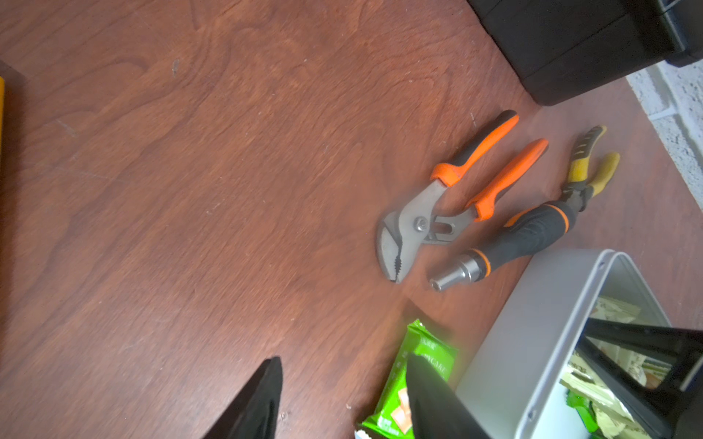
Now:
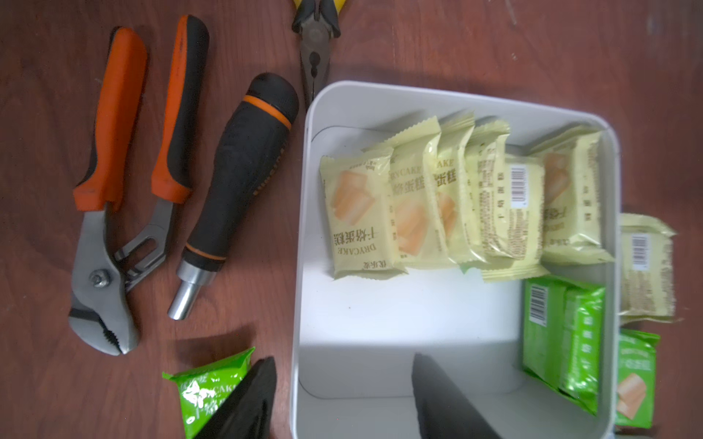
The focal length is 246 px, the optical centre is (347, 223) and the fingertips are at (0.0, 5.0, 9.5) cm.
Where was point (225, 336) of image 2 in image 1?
[435, 323]
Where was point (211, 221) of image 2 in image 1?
[504, 252]
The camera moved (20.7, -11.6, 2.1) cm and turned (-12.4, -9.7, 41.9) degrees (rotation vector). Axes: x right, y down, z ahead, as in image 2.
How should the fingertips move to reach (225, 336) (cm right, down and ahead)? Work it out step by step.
Match in image 1: (435, 323)
Lens distortion: small
With the camera's turn undone = (435, 323) rotated by (12.4, 9.7, -41.9) degrees = (508, 173)
Shift in x = 508 − 225 = 283 px
Pixels from centre = 508 − 347 = 161 px
Depth = (focal length × move right − pixels from centre × move ahead) ÷ shift = (246 × 20.7 − 161 × 2.1) ÷ 283 = (5092.2 − 338.1) ÷ 283 = 4754.1 ÷ 283 = 16.8 cm
Right of the camera ≈ -8.3 cm
Down from the camera ≈ 7.2 cm
From the fingertips = (right, down, depth) − fingertips = (-8.3, 7.2, 16.8) − (0.0, 5.0, 9.5) = (-8.3, 2.2, 7.3) cm
Between the fingers? no
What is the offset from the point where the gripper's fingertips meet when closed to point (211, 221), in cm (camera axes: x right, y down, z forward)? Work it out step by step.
Match in image 1: (504, 252)
Lens distortion: small
With the camera's turn undone = (504, 252) rotated by (12.4, 9.7, -41.9) degrees = (531, 53)
Shift in x = 531 − 211 = 320 px
Pixels from centre = 531 − 347 = 184 px
Depth = (focal length × move right − pixels from centre × move ahead) ÷ shift = (246 × 20.7 − 184 × 2.1) ÷ 320 = (5092.2 − 386.4) ÷ 320 = 4705.8 ÷ 320 = 14.7 cm
Right of the camera = (x − centre x) × depth ÷ focal length = (211 − 347) × 14.7 ÷ 246 = -8.1 cm
Down from the camera = (y − centre y) × depth ÷ focal length = (221 − 223) × 14.7 ÷ 246 = -0.1 cm
From the fingertips = (right, down, depth) − fingertips = (-8.1, -0.1, 14.7) − (0.0, 5.0, 9.5) = (-8.1, -5.1, 5.2) cm
Between the fingers? no
